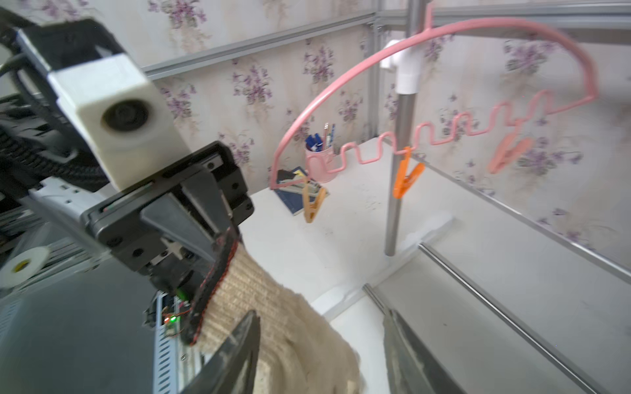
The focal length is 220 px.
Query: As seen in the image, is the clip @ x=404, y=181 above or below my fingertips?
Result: above
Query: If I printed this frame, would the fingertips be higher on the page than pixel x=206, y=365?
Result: yes
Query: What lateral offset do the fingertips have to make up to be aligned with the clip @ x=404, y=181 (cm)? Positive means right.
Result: +12.5
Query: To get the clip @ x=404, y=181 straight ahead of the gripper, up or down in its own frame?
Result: down
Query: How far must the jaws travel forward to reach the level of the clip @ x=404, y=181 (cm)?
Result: 24.0
